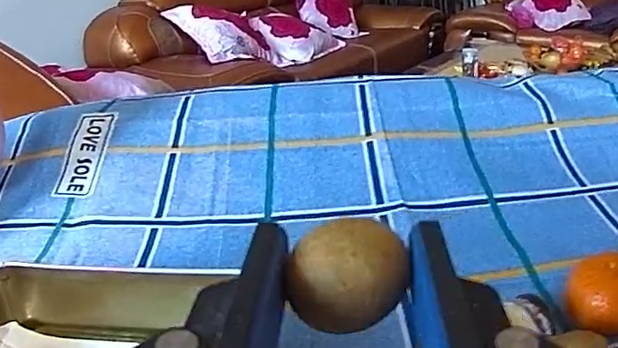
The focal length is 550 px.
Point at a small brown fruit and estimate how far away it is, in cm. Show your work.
Pixel: (345, 278)
Endpoints: (346, 218), (346, 333)
Apparent span = 333 - 218 = 115 px
Real span ≈ 2.4 cm
Depth = focal length · real span / apparent span = 550 · 2.4 / 115 = 11.5 cm
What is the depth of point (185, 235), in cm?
34.9
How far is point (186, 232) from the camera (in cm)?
35.2
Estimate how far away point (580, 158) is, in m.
0.417
